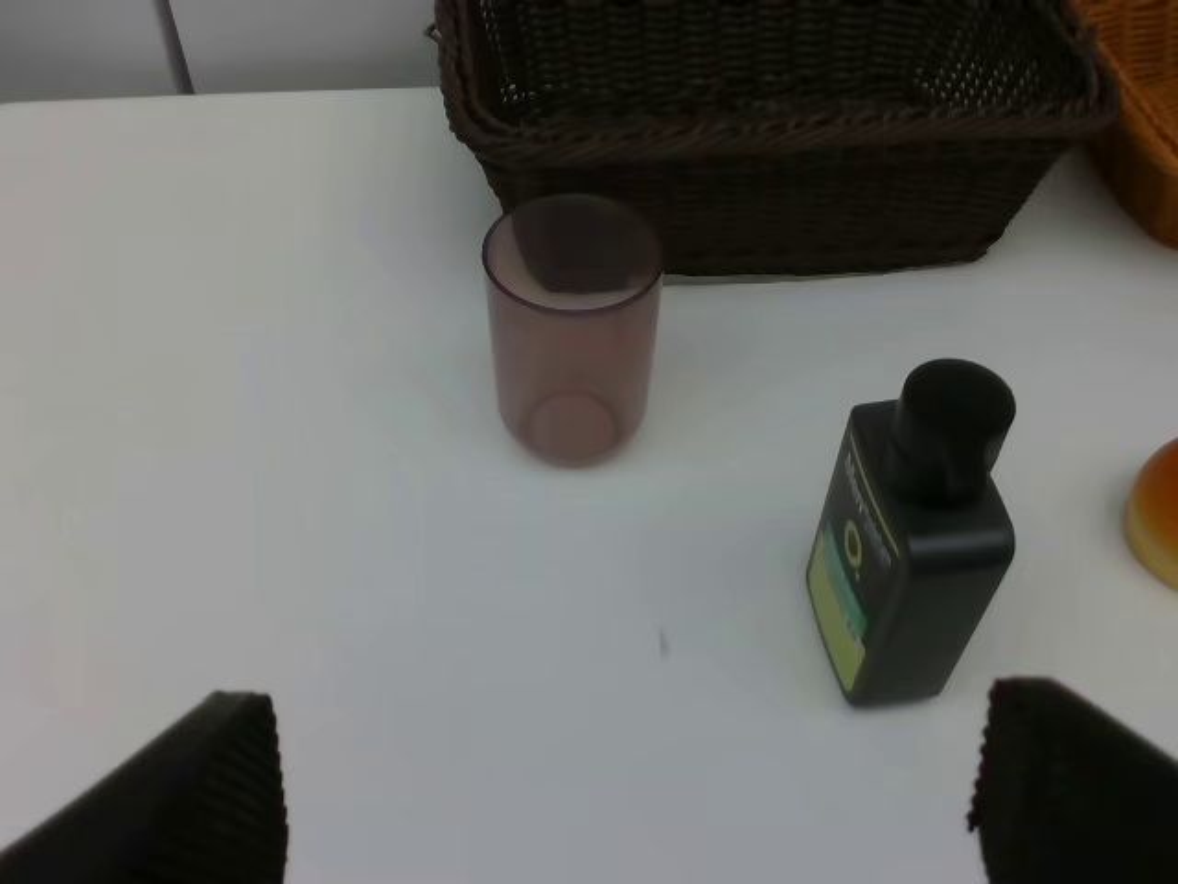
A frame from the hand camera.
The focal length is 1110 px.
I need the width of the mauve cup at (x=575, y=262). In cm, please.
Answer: I'd say 6.2 centimeters.
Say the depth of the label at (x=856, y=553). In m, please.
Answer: Close to 0.373 meters.
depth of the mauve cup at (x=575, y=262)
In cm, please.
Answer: It's roughly 43.8 centimeters from the lens.
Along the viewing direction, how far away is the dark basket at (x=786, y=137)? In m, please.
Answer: 0.462 meters, roughly.
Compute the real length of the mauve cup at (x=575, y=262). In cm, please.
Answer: around 10.9 centimeters
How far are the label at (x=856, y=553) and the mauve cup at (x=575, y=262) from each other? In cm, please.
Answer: 15.8 centimeters
